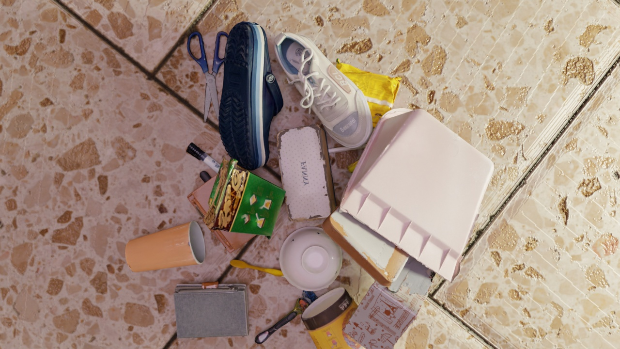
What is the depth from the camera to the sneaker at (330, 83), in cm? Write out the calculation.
Edge pixels: (275, 39), (369, 136)
Real span across the line of sight ≈ 23.1 cm
Apparent span = √((369 − 275)² + (136 − 39)²) = 135 px
Focal length ≈ 440 px
Distance = focal length × real span ÷ apparent span = 440 × 23.1 ÷ 135 = 75.3 cm
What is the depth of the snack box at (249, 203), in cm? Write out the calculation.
Edge pixels: (236, 160), (212, 229)
Real span across the line of sight ≈ 12.2 cm
Apparent span = √((236 − 212)² + (229 − 160)²) = 73 px
Distance = focal length × real span ÷ apparent span = 440 × 12.2 ÷ 73 = 73.5 cm
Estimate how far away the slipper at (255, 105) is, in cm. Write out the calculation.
Edge pixels: (259, 25), (244, 169)
Real span across the line of sight ≈ 25.6 cm
Apparent span = √((259 − 244)² + (169 − 25)²) = 145 px
Distance = focal length × real span ÷ apparent span = 440 × 25.6 ÷ 145 = 77.7 cm
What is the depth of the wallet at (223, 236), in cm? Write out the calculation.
Edge pixels: (199, 174), (245, 243)
Real span across the line of sight ≈ 14.9 cm
Apparent span = √((245 − 199)² + (243 − 174)²) = 83 px
Distance = focal length × real span ÷ apparent span = 440 × 14.9 ÷ 83 = 79.0 cm
